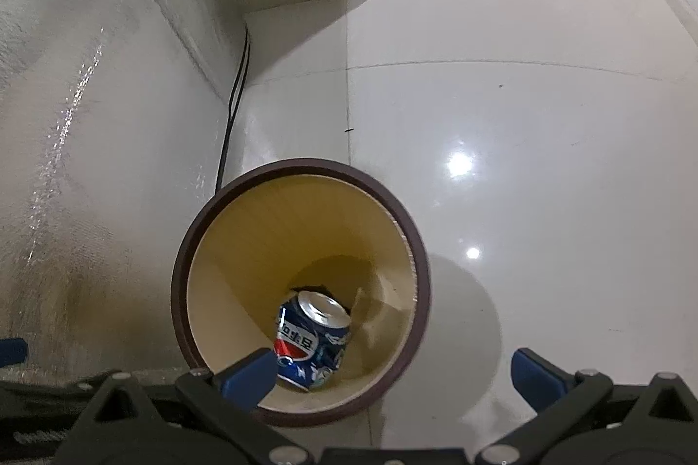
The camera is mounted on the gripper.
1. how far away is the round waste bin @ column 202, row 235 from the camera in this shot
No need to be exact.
32 cm.
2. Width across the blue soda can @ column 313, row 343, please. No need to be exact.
8 cm.
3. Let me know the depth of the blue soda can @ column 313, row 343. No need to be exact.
40 cm.
